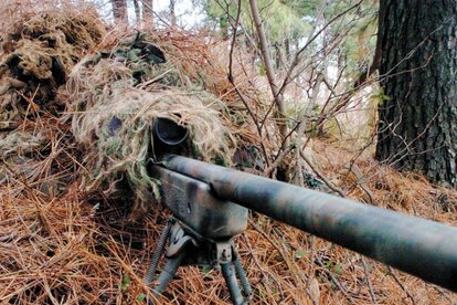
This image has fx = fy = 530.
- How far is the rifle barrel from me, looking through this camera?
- Roughly 34.5 cm.
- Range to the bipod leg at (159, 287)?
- About 68.3 cm.
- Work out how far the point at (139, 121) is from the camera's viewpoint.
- Roughly 72.8 cm.
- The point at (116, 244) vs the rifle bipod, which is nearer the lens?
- The rifle bipod is closest.
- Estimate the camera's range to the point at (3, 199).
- Depth: 88.8 cm.
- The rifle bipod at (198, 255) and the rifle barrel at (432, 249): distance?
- About 38.0 cm, straight-line.
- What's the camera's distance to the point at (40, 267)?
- 76.0 cm or so.
